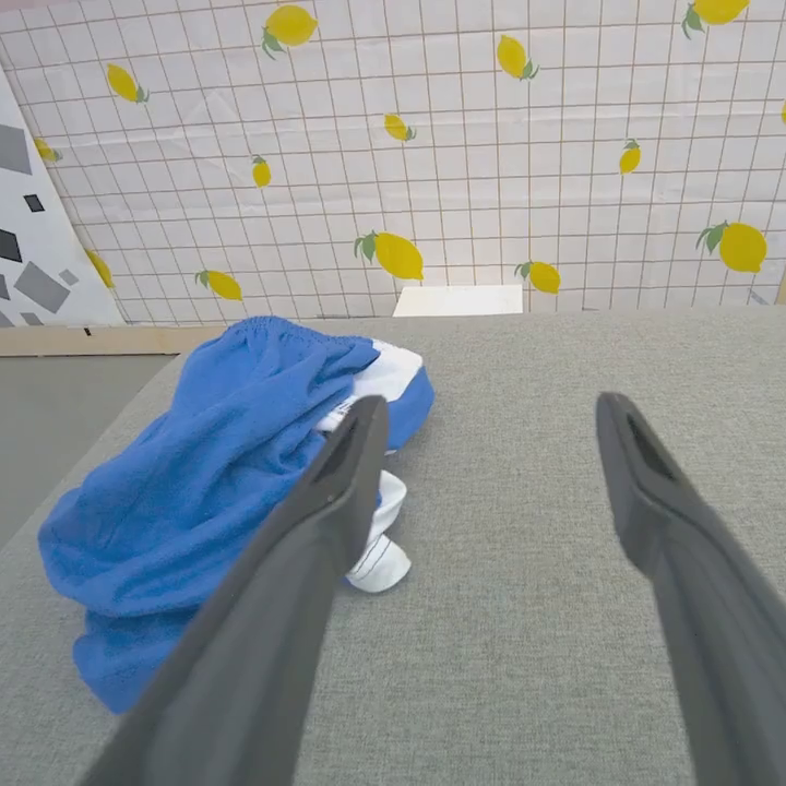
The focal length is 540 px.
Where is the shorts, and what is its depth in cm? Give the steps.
Location: (210, 492)
Opposite edges: (81, 606), (361, 337)
Size in the image = √((361 - 81)² + (606 - 337)²) = 388 px
Real size ≈ 17.5 cm
Distance from the camera = focal length × real size / size in the image = 540 × 17.5 / 388 = 24.4 cm
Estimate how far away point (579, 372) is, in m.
0.371
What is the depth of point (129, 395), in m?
1.024
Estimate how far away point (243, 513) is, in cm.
22.5
